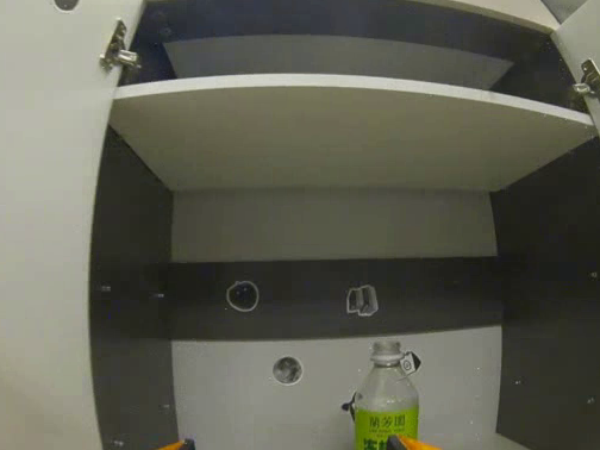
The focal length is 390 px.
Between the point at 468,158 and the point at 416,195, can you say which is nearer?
the point at 468,158

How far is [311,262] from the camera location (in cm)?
50.7

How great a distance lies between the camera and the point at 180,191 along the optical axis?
515mm

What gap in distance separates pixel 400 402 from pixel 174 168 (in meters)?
0.366

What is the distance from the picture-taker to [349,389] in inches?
18.53

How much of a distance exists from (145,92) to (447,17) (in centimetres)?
32.4

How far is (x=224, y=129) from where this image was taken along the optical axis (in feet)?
1.149

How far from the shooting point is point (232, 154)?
40.7cm

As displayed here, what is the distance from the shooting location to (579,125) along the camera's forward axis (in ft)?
1.020

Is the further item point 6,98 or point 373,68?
point 373,68

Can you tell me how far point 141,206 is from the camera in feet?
1.269

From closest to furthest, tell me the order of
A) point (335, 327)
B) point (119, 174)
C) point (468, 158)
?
point (119, 174) → point (468, 158) → point (335, 327)

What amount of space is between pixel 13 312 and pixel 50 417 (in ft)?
0.236

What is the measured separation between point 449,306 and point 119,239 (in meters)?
0.437

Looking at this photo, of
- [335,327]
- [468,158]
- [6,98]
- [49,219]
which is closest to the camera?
[6,98]

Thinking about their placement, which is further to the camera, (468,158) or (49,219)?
(468,158)

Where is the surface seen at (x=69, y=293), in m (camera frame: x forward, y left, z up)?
(0.205, 0.143, -0.043)

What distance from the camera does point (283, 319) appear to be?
1.594ft

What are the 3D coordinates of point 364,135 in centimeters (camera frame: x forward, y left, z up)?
(37.6, -6.4, 10.4)

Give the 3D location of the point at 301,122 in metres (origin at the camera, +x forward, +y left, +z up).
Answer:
(0.347, -0.002, 0.109)

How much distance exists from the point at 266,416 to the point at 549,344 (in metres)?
0.388

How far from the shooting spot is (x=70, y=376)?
7.37 inches

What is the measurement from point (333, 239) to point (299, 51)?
0.284 meters
